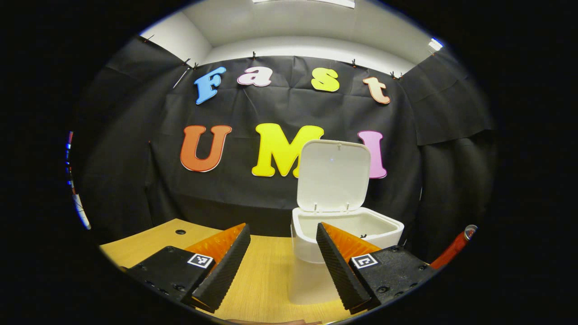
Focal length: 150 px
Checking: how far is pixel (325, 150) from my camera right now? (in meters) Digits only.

0.322

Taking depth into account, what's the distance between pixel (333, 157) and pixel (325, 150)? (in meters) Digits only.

0.026

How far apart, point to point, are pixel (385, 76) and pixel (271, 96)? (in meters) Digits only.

0.939

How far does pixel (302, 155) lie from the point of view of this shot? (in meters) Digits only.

0.324

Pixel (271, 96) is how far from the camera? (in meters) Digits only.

0.699

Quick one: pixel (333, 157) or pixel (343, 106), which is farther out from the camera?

pixel (343, 106)

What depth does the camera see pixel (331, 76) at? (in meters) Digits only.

0.729

